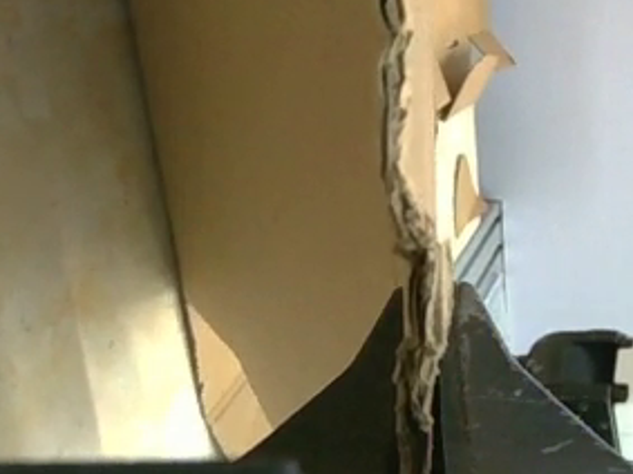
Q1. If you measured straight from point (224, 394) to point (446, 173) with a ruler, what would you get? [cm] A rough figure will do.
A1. Just about 37 cm.

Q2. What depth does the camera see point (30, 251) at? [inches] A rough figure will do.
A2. Looks like 13 in.

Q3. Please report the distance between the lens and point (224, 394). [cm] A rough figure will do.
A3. 43 cm or so.

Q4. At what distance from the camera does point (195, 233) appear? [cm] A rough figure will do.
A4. Maybe 38 cm.

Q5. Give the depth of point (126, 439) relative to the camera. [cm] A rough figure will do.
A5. 37 cm or so.

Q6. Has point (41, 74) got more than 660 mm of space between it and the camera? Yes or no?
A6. No.

